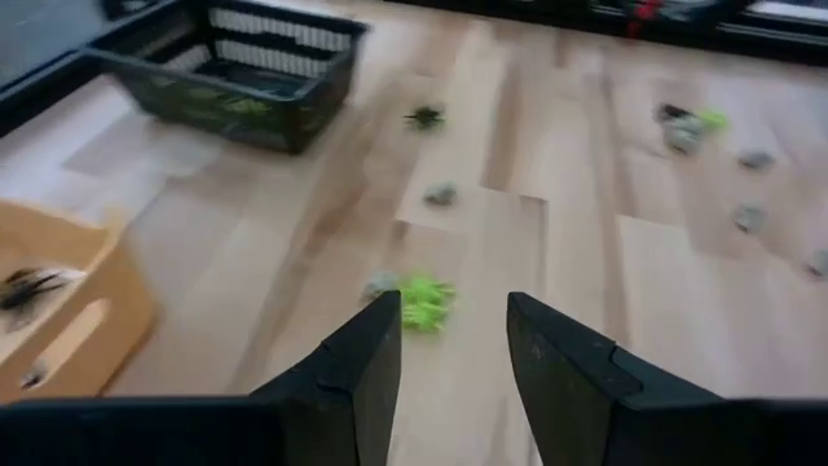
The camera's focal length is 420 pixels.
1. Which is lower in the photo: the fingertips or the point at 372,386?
The point at 372,386 is lower in the photo.
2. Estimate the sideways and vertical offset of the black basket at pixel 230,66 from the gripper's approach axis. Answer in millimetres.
You'd move 166 millimeters to the left and 70 millimeters up.
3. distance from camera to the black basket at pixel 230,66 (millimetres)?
Looks like 344 millimeters.
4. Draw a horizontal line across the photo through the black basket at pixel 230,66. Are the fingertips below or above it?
The fingertips appear below the black basket at pixel 230,66 in the photo.
